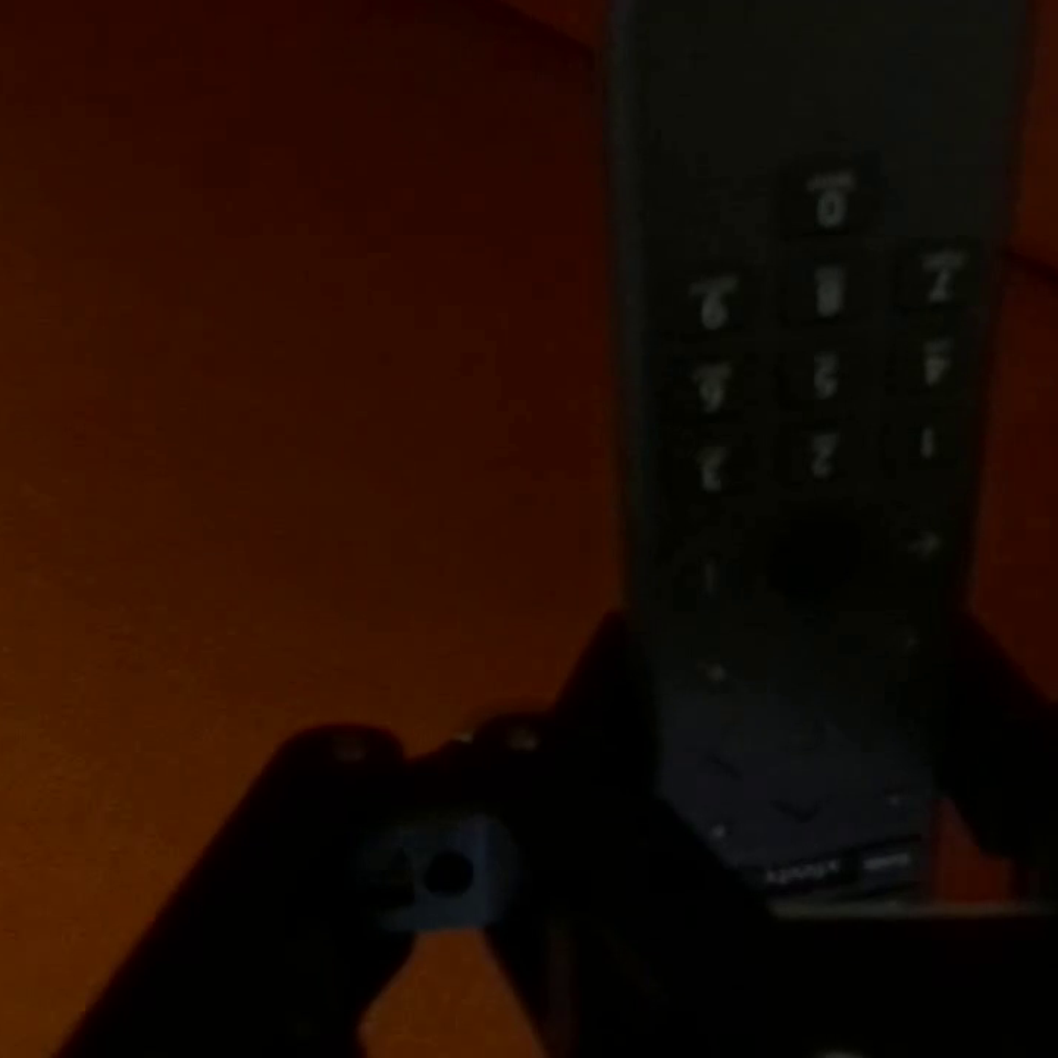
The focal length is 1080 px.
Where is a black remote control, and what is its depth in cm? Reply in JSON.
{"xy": [817, 115], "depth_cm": 10.9}
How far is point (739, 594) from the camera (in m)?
0.13
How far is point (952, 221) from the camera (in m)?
0.12
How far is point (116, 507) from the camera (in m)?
0.26
